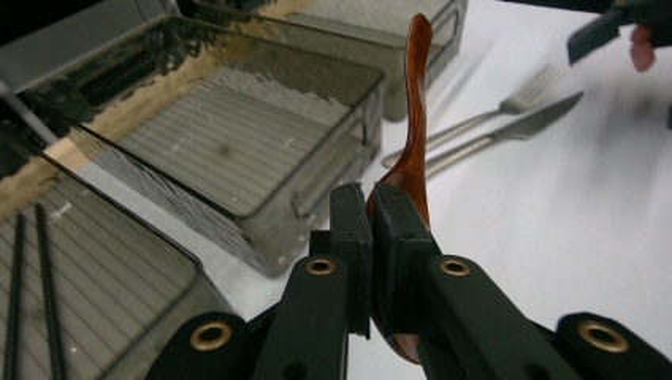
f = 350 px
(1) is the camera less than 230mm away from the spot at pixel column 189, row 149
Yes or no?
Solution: No
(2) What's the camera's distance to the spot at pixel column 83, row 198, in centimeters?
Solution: 29.6
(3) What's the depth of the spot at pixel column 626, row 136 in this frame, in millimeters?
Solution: 286
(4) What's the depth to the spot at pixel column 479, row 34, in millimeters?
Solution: 402
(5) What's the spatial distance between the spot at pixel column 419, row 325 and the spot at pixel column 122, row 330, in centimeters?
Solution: 22.2
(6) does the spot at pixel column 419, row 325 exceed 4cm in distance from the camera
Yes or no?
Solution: Yes
